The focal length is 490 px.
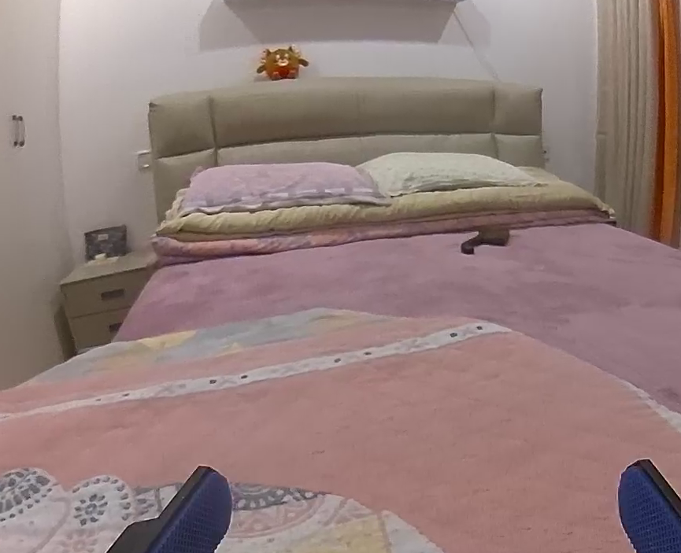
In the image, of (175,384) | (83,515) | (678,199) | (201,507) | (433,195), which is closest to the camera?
(201,507)

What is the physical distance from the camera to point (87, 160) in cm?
206.8

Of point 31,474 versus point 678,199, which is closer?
point 31,474

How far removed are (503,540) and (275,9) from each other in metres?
2.37

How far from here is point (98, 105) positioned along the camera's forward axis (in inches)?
79.20

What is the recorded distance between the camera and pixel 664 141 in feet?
6.29

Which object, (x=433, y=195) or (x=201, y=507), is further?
(x=433, y=195)

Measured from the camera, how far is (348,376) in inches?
12.69

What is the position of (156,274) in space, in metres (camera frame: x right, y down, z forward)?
(-0.569, -0.017, 1.420)

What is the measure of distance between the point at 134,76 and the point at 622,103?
2431 mm

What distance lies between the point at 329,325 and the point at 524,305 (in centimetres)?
66.1

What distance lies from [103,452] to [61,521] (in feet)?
0.20

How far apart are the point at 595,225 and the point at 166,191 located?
1.78 meters

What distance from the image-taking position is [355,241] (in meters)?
1.57

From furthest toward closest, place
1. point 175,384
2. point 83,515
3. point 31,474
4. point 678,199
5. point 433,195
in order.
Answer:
point 678,199 → point 433,195 → point 175,384 → point 31,474 → point 83,515

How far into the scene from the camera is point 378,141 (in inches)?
83.00

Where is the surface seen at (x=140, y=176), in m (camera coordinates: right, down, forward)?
(-0.959, -0.487, 2.141)

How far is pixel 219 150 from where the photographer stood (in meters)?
2.01

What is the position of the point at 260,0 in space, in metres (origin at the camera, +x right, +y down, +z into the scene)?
(-0.430, -1.313, 2.024)

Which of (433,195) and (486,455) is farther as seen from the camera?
(433,195)

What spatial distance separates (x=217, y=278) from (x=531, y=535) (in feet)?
3.90

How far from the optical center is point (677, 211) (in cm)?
194.3

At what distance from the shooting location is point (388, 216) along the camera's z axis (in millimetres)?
1606
